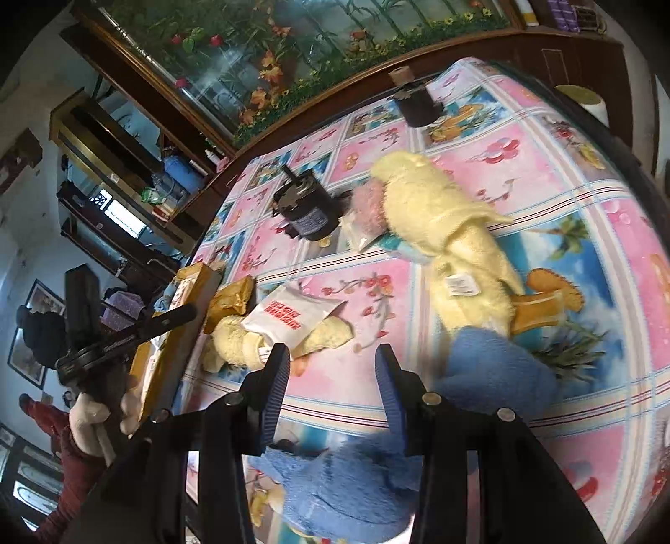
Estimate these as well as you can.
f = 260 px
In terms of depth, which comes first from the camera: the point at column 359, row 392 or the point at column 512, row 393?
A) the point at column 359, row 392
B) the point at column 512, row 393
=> B)
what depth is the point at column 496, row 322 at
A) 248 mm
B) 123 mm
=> B)
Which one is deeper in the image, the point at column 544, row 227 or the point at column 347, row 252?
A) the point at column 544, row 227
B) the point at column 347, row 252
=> B)
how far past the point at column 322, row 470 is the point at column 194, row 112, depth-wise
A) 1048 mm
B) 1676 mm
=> A)
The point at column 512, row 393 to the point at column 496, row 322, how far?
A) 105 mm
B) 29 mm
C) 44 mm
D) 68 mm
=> C)
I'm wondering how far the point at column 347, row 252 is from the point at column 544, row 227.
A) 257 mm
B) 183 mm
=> B)
